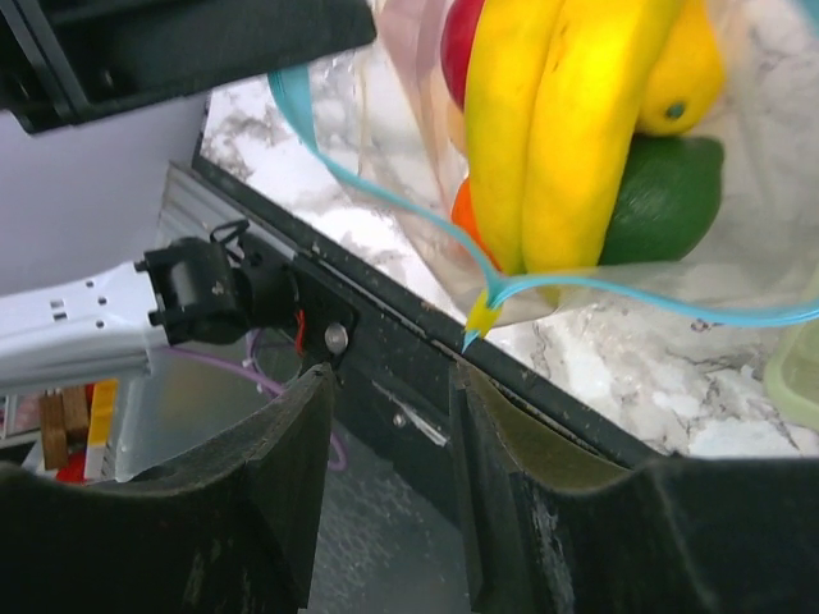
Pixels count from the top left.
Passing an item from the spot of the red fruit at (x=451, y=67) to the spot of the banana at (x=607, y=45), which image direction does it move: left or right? Right.
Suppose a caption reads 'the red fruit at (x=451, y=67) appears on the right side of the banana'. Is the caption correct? No.
